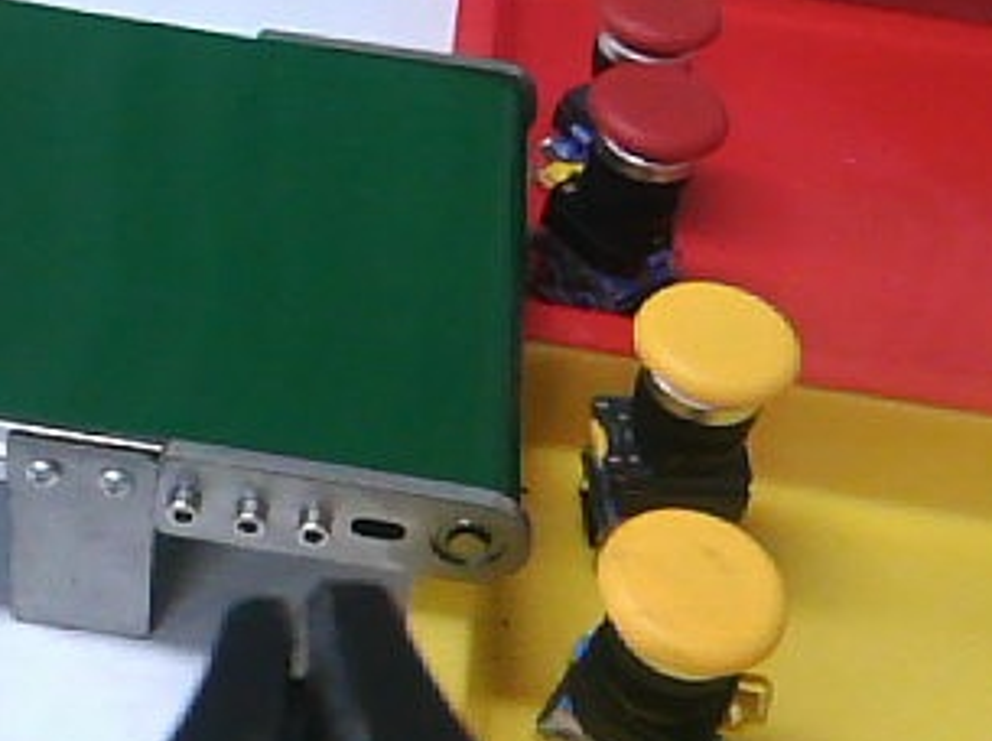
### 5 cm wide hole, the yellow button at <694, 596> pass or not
Yes.

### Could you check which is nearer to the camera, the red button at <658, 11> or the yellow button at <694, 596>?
The yellow button is the nearer one.

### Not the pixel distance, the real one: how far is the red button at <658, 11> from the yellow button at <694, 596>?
roughly 20.1 cm

